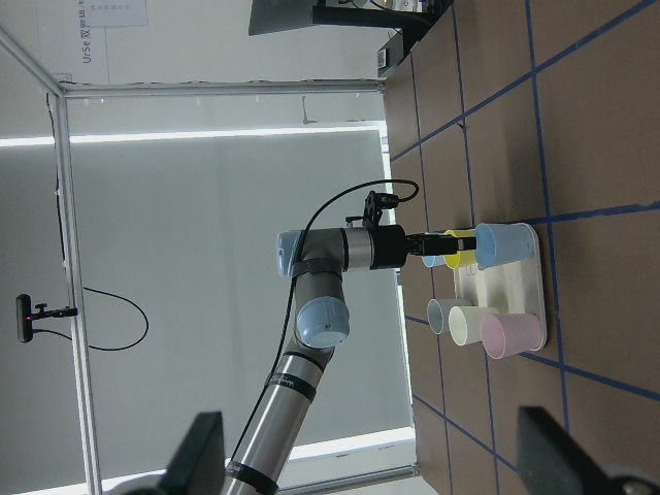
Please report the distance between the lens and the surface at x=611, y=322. 66.3 cm
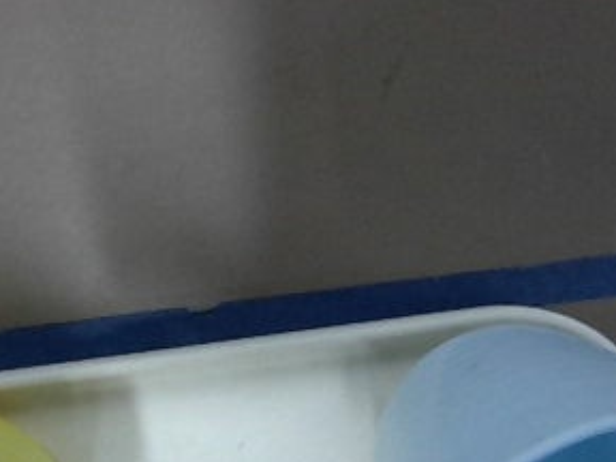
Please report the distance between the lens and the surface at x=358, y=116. 21.7 cm
